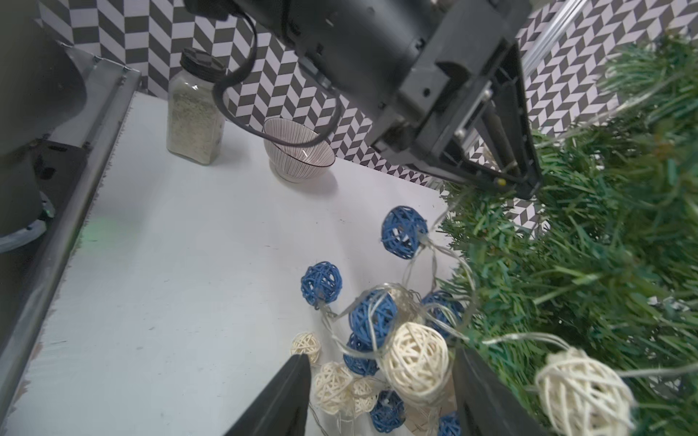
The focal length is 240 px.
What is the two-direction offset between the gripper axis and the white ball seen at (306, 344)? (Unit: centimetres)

Left by 5.7 cm and down by 13.4 cm

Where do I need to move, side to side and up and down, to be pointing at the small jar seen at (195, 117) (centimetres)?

Left by 20.8 cm and up by 6.2 cm

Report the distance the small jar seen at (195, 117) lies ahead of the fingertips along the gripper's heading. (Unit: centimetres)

Approx. 26.4 cm

